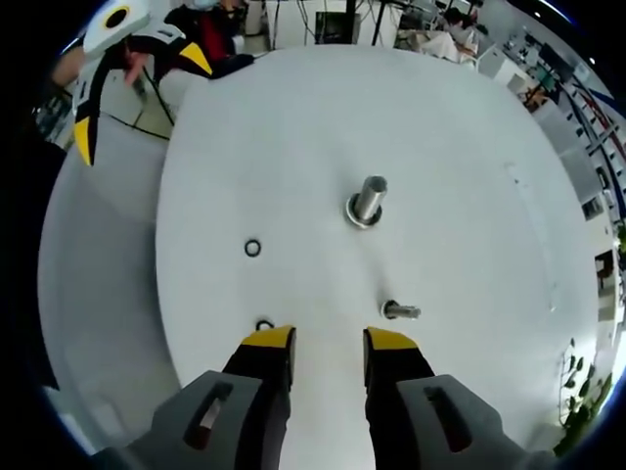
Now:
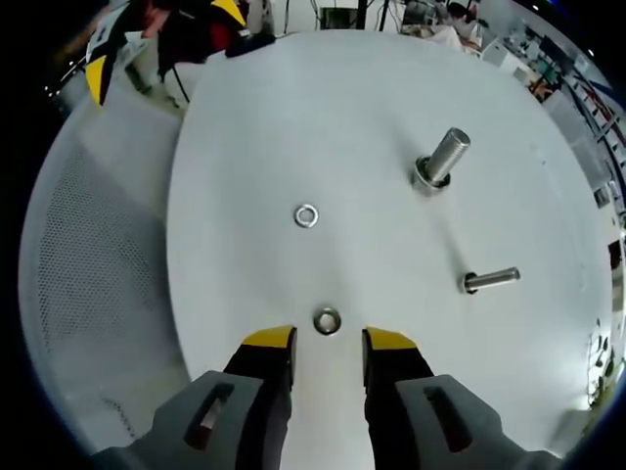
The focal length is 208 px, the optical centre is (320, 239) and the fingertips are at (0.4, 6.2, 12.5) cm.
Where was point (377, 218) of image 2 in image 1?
[308, 251]
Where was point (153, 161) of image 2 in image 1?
[142, 188]
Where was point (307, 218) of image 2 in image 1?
[254, 250]
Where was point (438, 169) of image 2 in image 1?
[366, 210]
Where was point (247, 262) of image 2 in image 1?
[212, 282]
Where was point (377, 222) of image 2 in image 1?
[308, 254]
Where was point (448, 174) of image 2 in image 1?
[377, 211]
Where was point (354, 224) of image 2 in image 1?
[289, 256]
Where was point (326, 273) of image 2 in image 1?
[266, 293]
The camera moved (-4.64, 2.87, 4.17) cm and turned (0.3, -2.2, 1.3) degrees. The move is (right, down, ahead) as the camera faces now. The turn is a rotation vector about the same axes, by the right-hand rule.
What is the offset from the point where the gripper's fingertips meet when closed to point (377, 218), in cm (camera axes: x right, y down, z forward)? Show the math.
Same point in image 1: (308, 251)
Lens distortion: small
Corrected for the turn = (308, 251) rotated by (-0.3, 2.2, -1.3) degrees = (316, 252)
Disparity in x = 316 - 377 = -61 px
Pixels from centre = 316 - 320 = -4 px
Depth = (focal length * move right - pixels from centre * move ahead) / disparity = (208 * (-4.64) - (-4) * 4.17) / (-61) = (-965.12 - (-16.68)) / (-61) = -948.44 / (-61) = 15.5 cm
Right of the camera = (x - centre x) * depth / focal length = (377 - 320) * 15.5 / 208 = 4.2 cm
Down from the camera = (y - centre y) * depth / focal length = (218 - 239) * 15.5 / 208 = -1.6 cm
Offset = (right, down, depth) - fingertips = (4.2, -1.6, 15.5) - (0.4, 6.2, 12.5) = (3.8, -7.8, 3.0) cm
Is that point where the fingertips would close? no
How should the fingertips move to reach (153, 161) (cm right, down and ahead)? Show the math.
Same point in image 1: (142, 188)
Lens distortion: too large to triangulate
Estimated depth ~ 17.3 cm
Right of the camera ~ -19.7 cm
Down from the camera ~ -9.2 cm
Offset = (right, down, depth) - fingertips = (-19.7, -9.2, 17.3) - (0.4, 6.2, 12.5) = (-20.1, -15.4, 4.8) cm
Is that point where the fingertips would close? no
